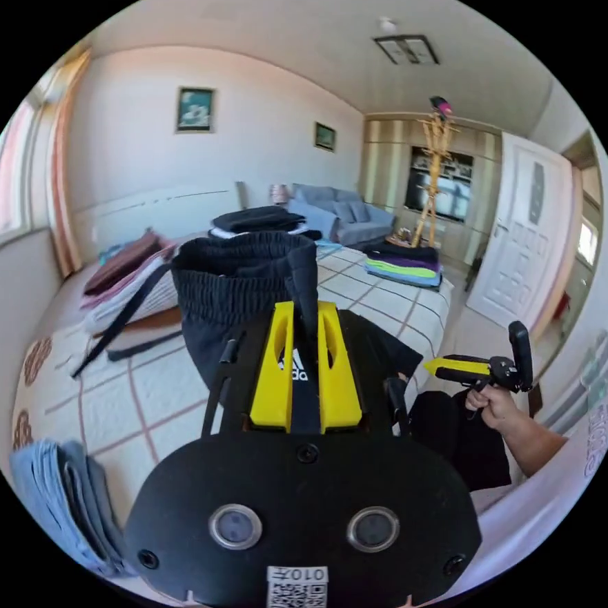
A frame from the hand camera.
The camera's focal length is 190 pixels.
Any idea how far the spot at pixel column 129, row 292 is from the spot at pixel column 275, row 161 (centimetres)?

326.7 centimetres

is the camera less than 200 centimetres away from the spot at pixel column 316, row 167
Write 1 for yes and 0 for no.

0

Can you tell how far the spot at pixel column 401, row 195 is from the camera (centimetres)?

414.0 centimetres

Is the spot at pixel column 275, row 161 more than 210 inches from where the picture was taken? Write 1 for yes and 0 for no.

0

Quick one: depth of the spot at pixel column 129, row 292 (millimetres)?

460 millimetres

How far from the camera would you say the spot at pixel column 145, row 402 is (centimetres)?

40.4 centimetres

